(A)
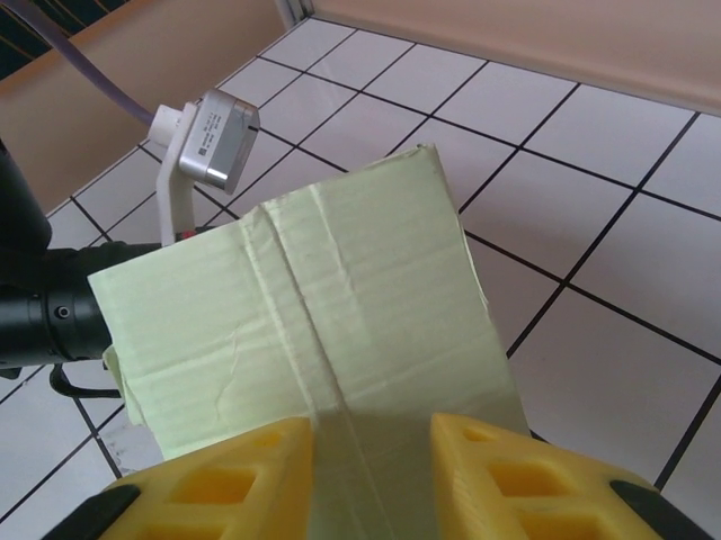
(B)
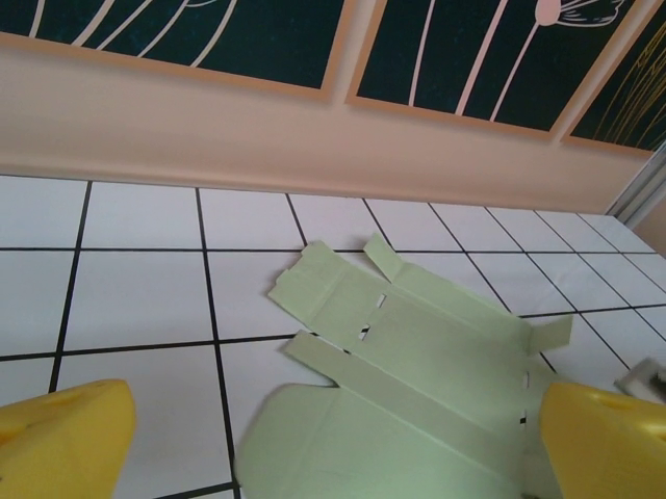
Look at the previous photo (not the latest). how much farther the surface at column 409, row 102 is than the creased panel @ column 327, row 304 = 14.4 inches
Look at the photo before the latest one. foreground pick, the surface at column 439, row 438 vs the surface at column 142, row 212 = The surface at column 439, row 438
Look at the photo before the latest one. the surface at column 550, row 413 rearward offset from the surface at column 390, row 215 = 6.4 inches
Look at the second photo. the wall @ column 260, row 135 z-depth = 18.0 inches
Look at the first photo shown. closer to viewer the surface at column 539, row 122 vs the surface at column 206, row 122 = The surface at column 206, row 122
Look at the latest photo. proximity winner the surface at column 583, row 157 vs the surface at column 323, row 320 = The surface at column 323, row 320
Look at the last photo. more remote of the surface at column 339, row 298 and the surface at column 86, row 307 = The surface at column 339, row 298
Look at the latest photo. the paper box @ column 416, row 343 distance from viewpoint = 14.1 inches
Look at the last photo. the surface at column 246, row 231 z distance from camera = 16.1 inches
